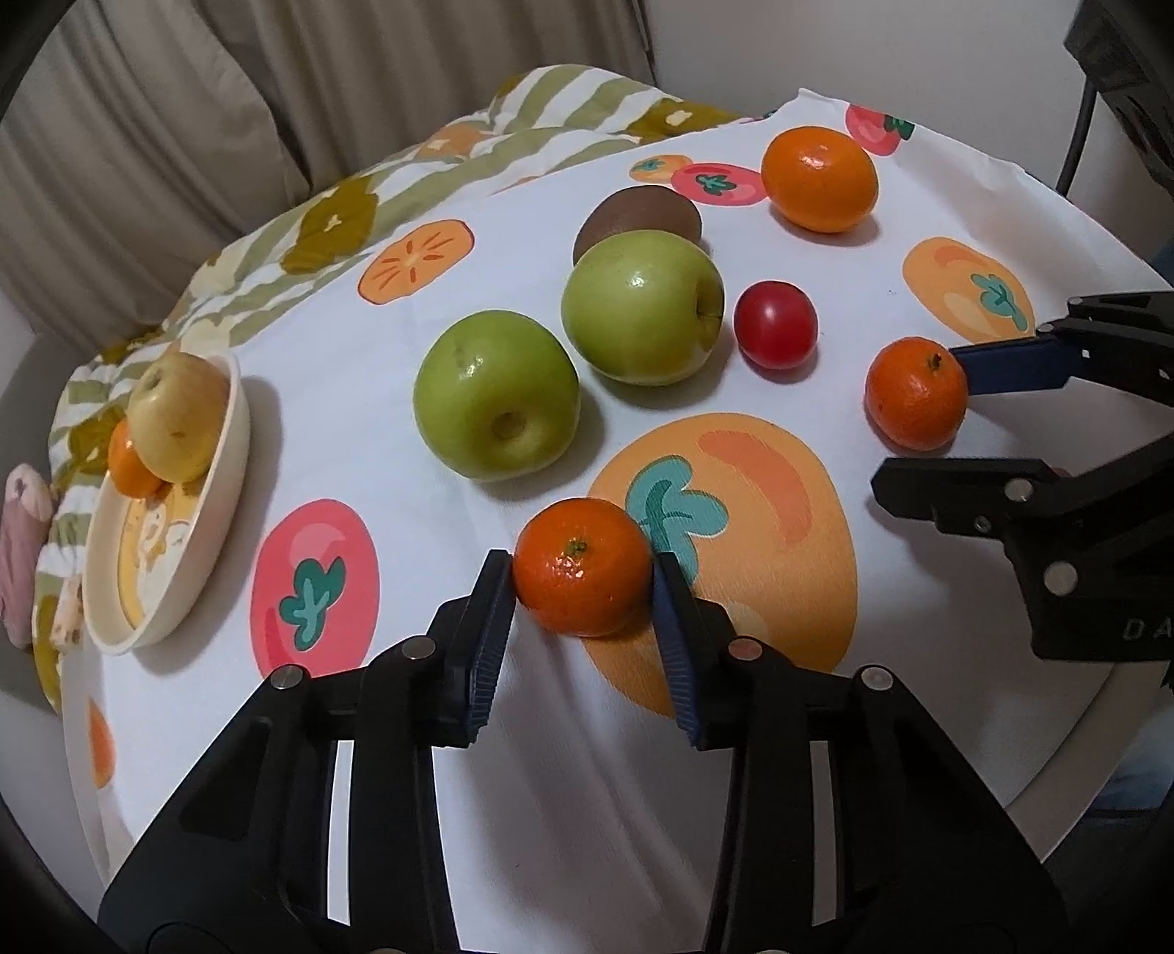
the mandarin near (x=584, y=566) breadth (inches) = 1.4
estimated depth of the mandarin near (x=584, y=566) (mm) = 104
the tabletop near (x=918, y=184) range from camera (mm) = 198
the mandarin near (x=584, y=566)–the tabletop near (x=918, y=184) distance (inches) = 12.5
